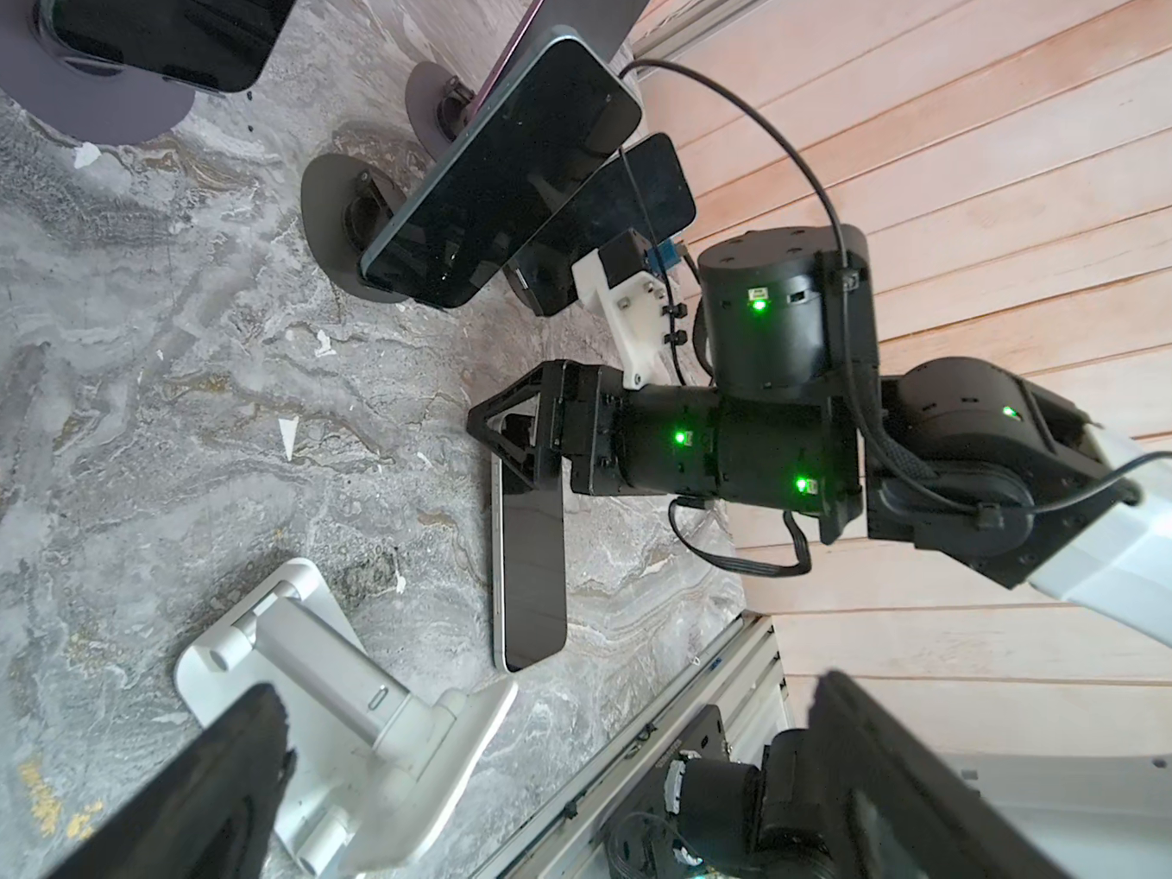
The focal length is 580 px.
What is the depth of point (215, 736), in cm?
7.9
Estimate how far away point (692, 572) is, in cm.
58.6
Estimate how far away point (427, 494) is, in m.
0.335
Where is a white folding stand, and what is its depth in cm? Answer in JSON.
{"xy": [387, 751], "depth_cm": 20.6}
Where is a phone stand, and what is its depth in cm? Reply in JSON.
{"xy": [106, 104], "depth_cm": 24.3}
